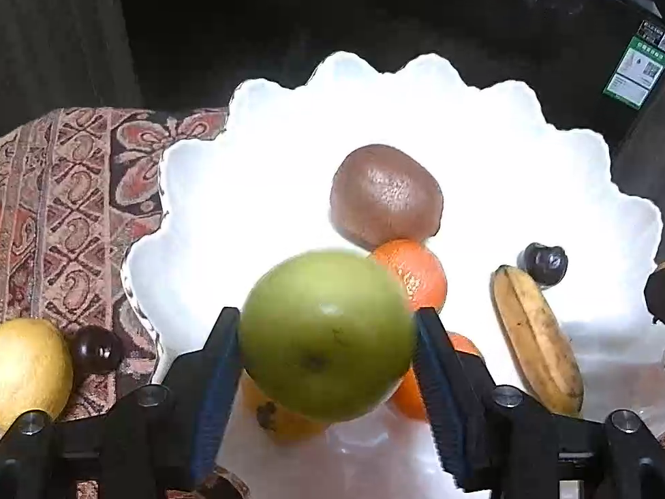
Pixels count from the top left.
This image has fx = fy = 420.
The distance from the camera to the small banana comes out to 18.9 cm.
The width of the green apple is 4.2 cm.
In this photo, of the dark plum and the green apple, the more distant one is the dark plum.
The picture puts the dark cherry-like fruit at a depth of 17.9 cm.
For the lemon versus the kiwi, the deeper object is the kiwi.
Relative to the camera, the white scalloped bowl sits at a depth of 20.8 cm.
